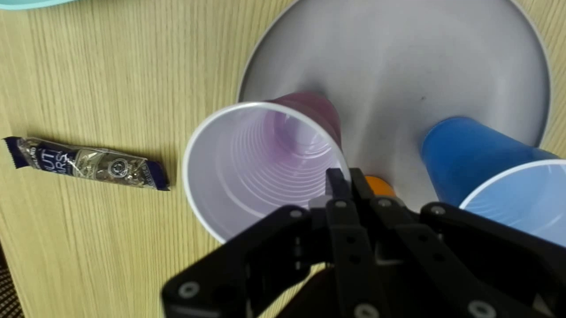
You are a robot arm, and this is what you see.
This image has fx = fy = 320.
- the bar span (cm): 16
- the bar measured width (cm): 3
